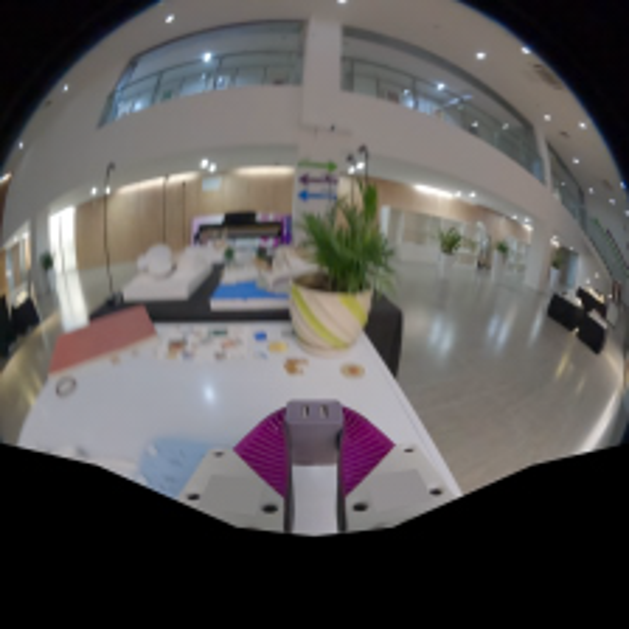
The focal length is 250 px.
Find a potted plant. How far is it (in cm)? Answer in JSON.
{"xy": [329, 307], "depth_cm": 45.4}
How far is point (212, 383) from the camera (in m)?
0.418
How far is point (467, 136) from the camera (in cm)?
293.2
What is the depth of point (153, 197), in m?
4.502
